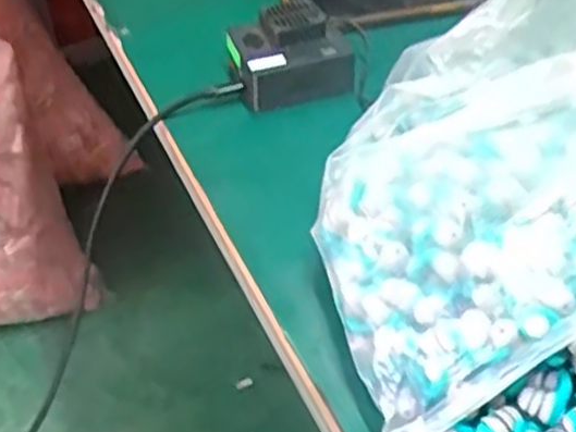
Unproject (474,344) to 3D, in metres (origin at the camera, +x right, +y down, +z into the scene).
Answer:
(0.078, 0.054, 0.356)

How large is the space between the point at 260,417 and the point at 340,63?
74.9cm

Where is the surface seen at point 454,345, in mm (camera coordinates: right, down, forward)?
(71, 56, 360)

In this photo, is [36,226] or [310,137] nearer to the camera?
[310,137]

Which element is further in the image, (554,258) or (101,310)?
(101,310)

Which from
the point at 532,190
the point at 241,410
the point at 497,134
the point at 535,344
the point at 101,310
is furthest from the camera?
the point at 101,310

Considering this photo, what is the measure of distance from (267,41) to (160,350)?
91.2cm

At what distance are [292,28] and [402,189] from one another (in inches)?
8.33

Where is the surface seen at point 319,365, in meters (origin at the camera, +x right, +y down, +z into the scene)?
(0.016, 0.077, 0.425)

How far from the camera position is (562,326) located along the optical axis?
342 mm

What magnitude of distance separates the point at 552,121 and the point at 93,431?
978 mm

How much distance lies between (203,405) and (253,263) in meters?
0.836

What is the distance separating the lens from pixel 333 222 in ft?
1.411

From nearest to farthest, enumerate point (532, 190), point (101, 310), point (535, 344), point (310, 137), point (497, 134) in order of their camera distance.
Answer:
point (535, 344) → point (532, 190) → point (497, 134) → point (310, 137) → point (101, 310)

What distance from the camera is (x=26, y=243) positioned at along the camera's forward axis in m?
1.290

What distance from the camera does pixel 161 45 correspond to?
143.9 cm

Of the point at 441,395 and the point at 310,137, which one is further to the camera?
the point at 310,137

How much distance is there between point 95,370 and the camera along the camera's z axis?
1.374m

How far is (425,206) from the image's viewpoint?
0.414m

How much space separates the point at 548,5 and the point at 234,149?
0.226 m

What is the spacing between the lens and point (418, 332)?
0.372 m

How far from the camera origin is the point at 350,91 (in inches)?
23.51

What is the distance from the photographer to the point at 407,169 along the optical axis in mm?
433
